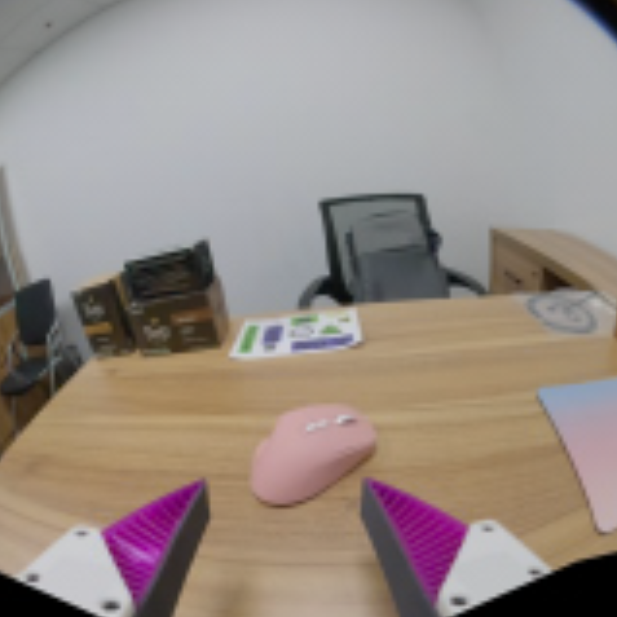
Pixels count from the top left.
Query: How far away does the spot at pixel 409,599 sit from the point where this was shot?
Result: The camera is 0.068 metres from the spot at pixel 409,599.
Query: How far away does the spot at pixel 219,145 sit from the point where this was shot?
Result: The camera is 1.557 metres from the spot at pixel 219,145.
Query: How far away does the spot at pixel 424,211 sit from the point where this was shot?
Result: The camera is 1.256 metres from the spot at pixel 424,211.
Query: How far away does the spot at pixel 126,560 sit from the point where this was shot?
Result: The camera is 0.070 metres from the spot at pixel 126,560.
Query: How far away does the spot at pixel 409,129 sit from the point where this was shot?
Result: The camera is 1.502 metres from the spot at pixel 409,129.
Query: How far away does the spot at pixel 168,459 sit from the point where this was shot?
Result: The camera is 0.308 metres from the spot at pixel 168,459.
